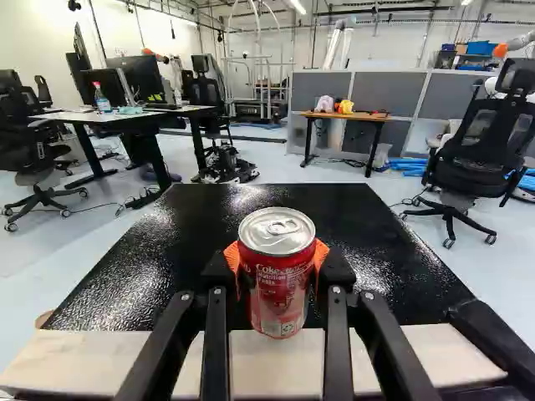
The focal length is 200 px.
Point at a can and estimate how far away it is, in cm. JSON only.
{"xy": [277, 236], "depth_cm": 13.7}
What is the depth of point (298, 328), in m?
0.176
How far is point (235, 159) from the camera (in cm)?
236.3
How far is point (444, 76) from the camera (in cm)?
228.8
